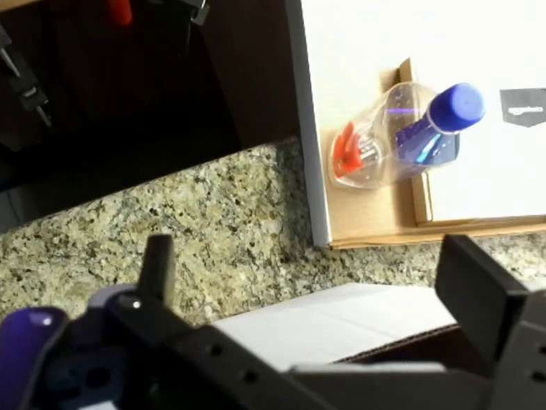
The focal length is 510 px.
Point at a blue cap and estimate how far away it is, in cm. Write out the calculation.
Position in the image: (458, 105)
Endpoints: (446, 89), (467, 126)
Apparent size = √((467 − 446)² + (126 − 89)²) = 43 px
Real size ≈ 2.8 cm
Distance from the camera = focal length × real size ÷ apparent size = 510 × 2.8 ÷ 43 = 33.2 cm
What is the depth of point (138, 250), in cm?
48.2
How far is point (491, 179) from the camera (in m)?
0.50
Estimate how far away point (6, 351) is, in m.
0.10
